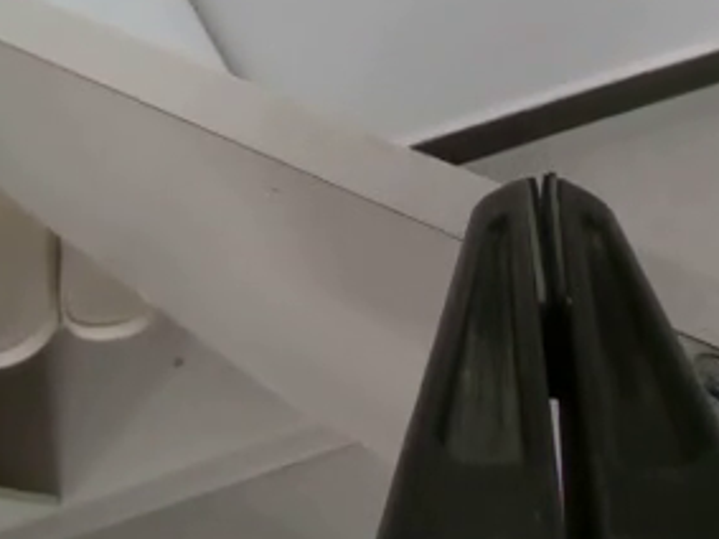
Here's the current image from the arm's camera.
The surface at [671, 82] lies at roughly 38.3 inches from the camera.
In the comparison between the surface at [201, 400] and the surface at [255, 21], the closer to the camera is the surface at [255, 21].
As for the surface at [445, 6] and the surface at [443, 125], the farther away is the surface at [443, 125].
